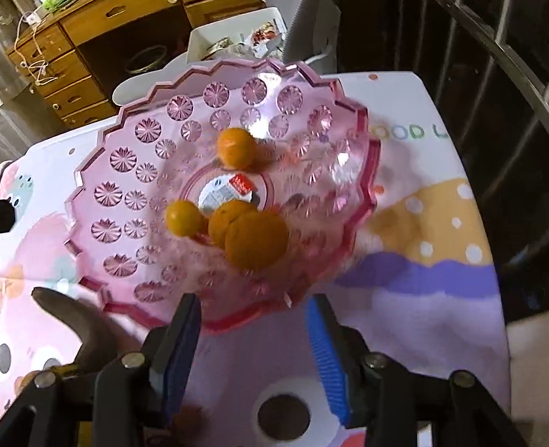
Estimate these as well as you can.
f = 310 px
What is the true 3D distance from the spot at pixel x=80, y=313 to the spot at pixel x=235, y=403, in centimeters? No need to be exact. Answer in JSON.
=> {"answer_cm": 16}
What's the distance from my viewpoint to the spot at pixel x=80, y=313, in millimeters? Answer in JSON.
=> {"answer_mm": 238}
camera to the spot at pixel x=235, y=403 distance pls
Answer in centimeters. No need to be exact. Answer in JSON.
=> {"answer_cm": 21}
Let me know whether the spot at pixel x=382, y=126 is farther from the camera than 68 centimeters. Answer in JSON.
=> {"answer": false}
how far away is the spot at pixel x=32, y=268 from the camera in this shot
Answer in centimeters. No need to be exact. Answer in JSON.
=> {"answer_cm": 31}
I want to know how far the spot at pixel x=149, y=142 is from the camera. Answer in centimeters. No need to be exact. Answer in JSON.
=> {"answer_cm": 31}
